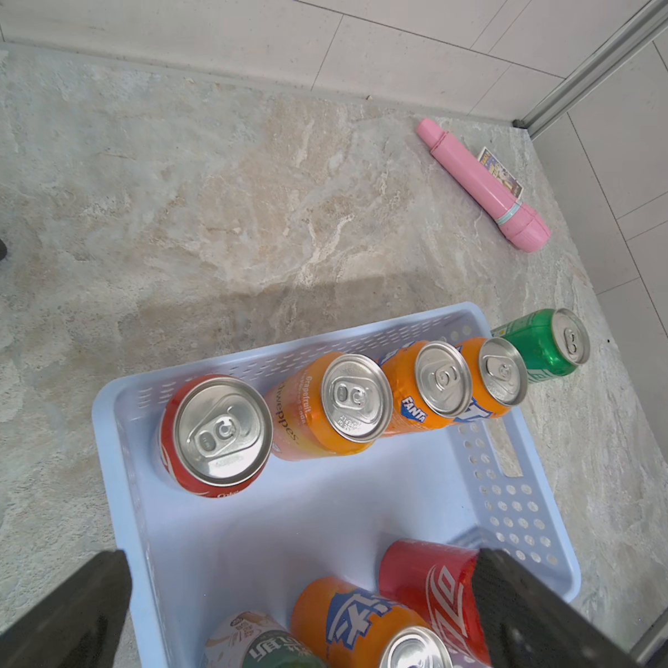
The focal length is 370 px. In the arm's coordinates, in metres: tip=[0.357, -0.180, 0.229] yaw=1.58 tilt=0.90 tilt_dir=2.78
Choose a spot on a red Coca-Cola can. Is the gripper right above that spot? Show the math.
Red Coca-Cola can: at (213, 430)
Where the gripper would land: (184, 519)
Offset right in the picture ≈ -0.006 m, after correcting for the viewing angle (in raw pixels, the point is right of the landing spot)
Offset up in the picture ≈ 0.045 m
Picture right, in the arm's axes = (cos(yaw), sin(yaw)) = (cos(1.58), sin(1.58)) = (-0.009, 1.000)
Picture up, in the arm's axes = (-sin(yaw), cos(yaw)) = (-1.000, -0.009)
Move = offset right · picture right + offset up · picture up = -0.006 · (-0.009, 1.000) + 0.045 · (-1.000, -0.009) = (-0.045, -0.006) m
Target = tip + move = (0.357, -0.180) + (-0.045, -0.006) = (0.312, -0.186) m
Distance to move = √((-0.045)² + (-0.006)²) = 0.045 m
Lined up (within 0.02 m)? 0.045 ≥ 0.02, so no
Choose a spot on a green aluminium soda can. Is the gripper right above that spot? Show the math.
Green aluminium soda can: at (547, 335)
Where the gripper would land: (184, 519)
Offset right in the picture ≈ 0.294 m
Offset up in the picture ≈ 0.143 m
Picture right, in the arm's axes = (cos(yaw), sin(yaw)) = (cos(1.58), sin(1.58)) = (-0.009, 1.000)
Picture up, in the arm's axes = (-sin(yaw), cos(yaw)) = (-1.000, -0.009)
Move = offset right · picture right + offset up · picture up = 0.294 · (-0.009, 1.000) + 0.143 · (-1.000, -0.009) = (-0.146, 0.293) m
Target = tip + move = (0.357, -0.180) + (-0.146, 0.293) = (0.211, 0.113) m
Distance to move = √((-0.146)² + 0.293²) = 0.327 m
Lined up (within 0.02 m)? 0.327 ≥ 0.02, so no
